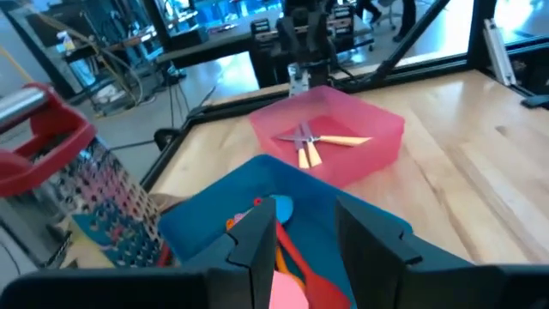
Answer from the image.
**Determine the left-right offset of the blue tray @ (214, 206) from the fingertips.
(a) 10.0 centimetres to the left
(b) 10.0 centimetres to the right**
(a) 10.0 centimetres to the left

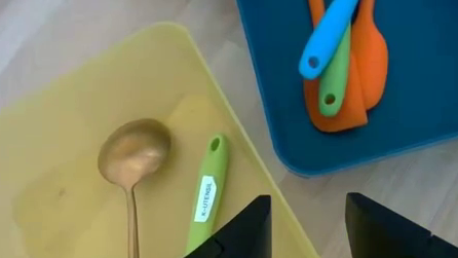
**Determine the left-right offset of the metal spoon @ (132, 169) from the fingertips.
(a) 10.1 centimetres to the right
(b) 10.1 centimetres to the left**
(b) 10.1 centimetres to the left

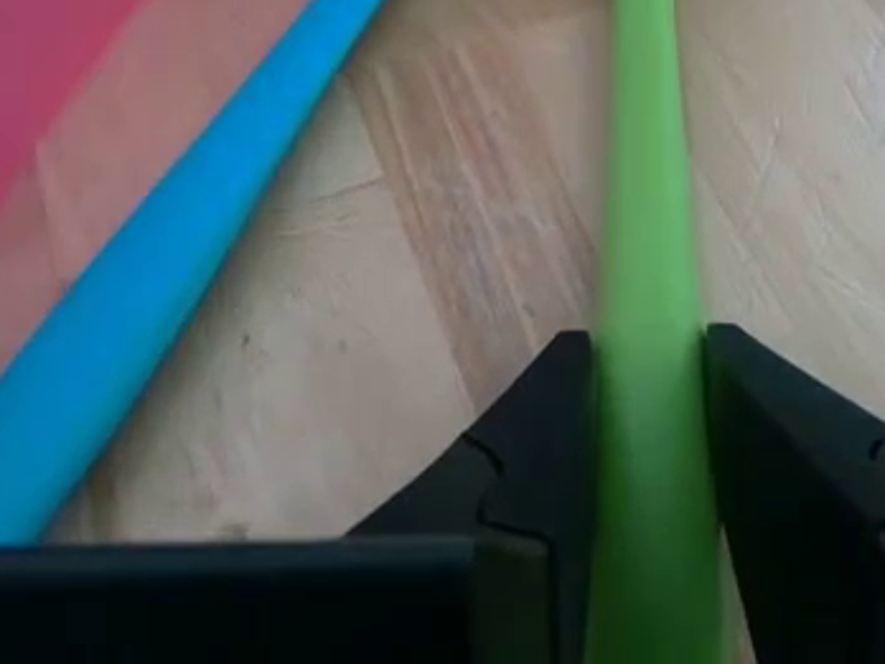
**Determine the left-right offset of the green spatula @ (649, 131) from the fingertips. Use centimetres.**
0.3 centimetres to the right

